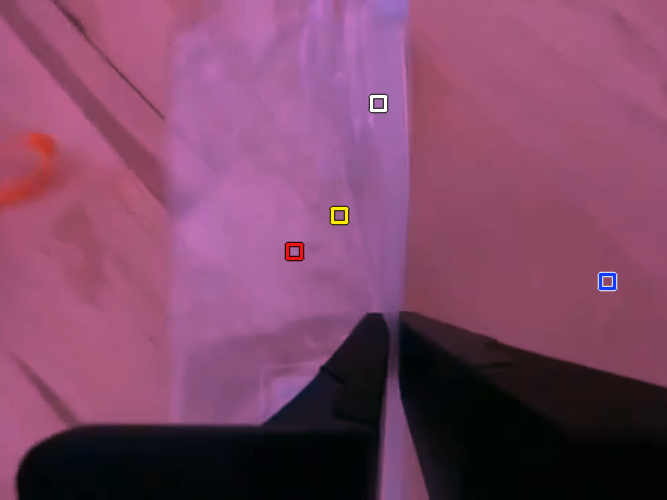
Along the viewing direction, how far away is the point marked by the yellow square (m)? 0.133 meters
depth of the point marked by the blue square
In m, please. 0.118 meters
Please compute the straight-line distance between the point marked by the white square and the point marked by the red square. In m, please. 0.050 meters
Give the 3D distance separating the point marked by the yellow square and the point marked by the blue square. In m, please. 0.075 meters
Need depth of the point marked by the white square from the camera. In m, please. 0.132 meters
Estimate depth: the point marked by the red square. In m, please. 0.134 meters
